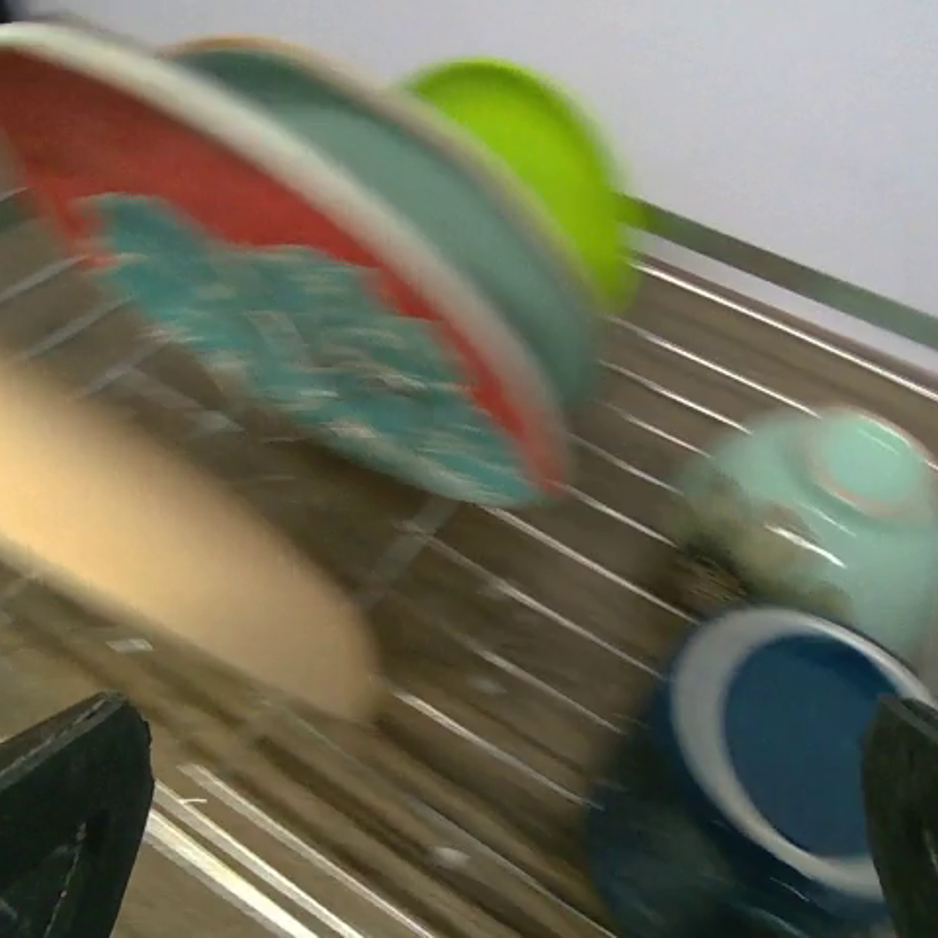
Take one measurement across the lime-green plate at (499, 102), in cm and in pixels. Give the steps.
True span ≈ 11.1 cm
Edges: (457, 60), (629, 242)
Span in the image = √((629 − 457)² + (242 − 60)²) = 250 px
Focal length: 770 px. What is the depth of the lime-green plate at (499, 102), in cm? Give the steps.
Distance = focal length × true span ÷ span in the image = 770 × 11.1 ÷ 250 = 34.2 cm
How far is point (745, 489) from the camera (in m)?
0.298
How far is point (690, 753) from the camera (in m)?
0.186
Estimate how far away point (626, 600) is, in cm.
34.2
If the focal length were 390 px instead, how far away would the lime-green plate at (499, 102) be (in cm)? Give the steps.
Distance = focal length × true span ÷ span in the image = 390 × 11.1 ÷ 250 = 17.3 cm
